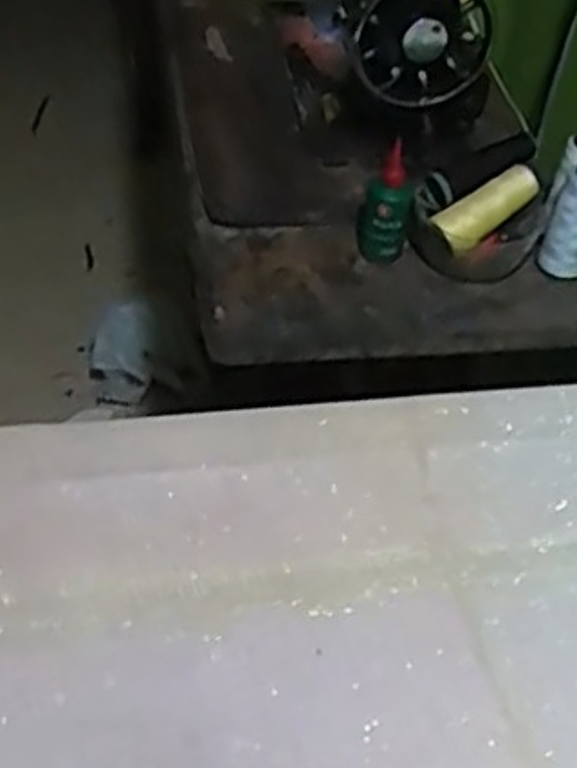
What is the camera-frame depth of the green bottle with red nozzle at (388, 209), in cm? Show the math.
Edges: (398, 138), (376, 264)
True size across the line of sight: about 11.7 cm
Size in pixels = sqrt((398 - 376)^2 + (264 - 138)^2) = 128 px
Focal length: about 1030 px
Distance from the camera = focal length * true size / size in pixels = 1030 * 11.7 / 128 = 94.1 cm
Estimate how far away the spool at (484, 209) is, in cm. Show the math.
Edges: (443, 238), (538, 179)
True size across the line of sight: about 10.4 cm
Size in pixels = sqrt((538 - 443)^2 + (238 - 179)^2) = 112 px
Distance from the camera = focal length * true size / size in pixels = 1030 * 10.4 / 112 = 95.6 cm
